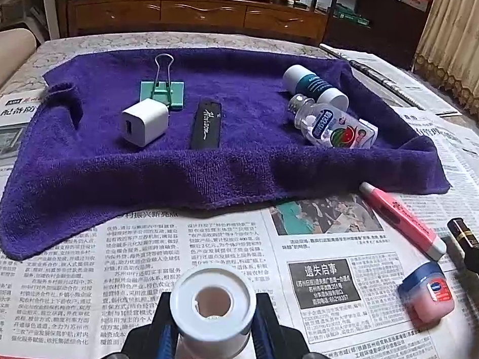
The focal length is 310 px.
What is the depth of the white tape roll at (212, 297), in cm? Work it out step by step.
Actual span ≈ 2.7 cm
Opposite edges: (171, 313), (254, 313)
Span in the image = 254 - 171 = 83 px
Distance = focal length · actual span / span in the image = 310 · 2.7 / 83 = 10.1 cm
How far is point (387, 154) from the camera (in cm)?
21.6
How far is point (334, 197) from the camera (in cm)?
22.7
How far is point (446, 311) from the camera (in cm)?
15.0
